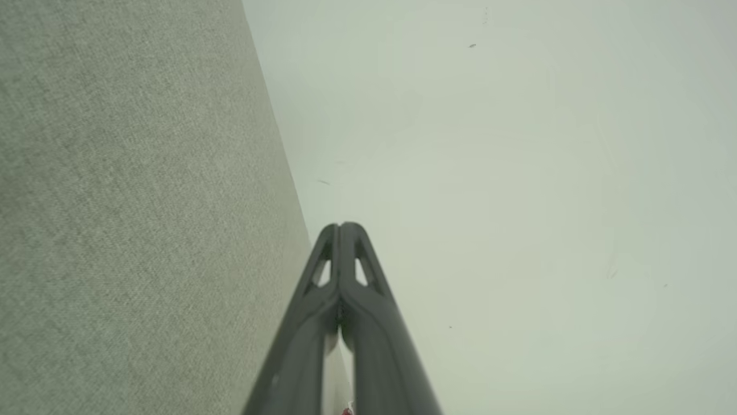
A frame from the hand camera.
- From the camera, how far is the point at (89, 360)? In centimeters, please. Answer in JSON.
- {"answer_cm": 15.1}
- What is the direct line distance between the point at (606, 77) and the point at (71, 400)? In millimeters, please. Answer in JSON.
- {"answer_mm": 647}
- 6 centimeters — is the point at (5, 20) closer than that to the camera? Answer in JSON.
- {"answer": false}
